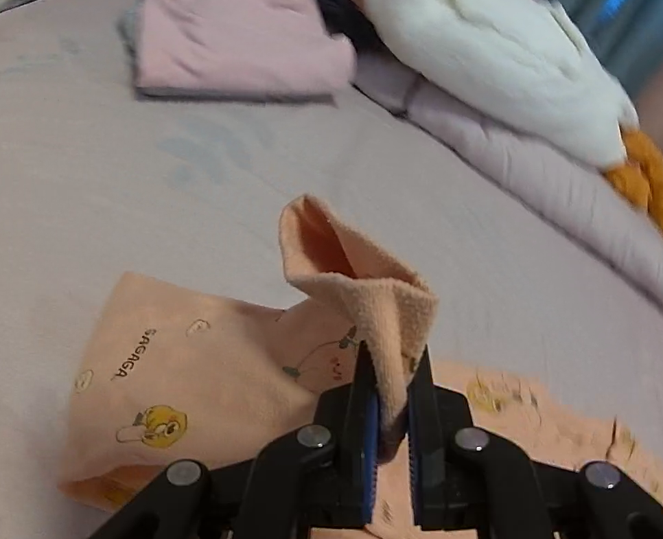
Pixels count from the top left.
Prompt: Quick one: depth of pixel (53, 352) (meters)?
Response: Somewhere near 0.175 meters.

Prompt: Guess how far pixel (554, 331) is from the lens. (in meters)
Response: The camera is 0.361 meters from pixel (554, 331).

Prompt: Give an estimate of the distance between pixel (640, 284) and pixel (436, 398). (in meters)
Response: Roughly 0.597 meters in a straight line.

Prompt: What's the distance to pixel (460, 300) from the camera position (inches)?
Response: It's roughly 13.1 inches from the lens.

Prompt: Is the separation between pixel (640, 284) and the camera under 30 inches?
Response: yes

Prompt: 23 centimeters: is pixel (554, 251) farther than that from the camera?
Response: yes

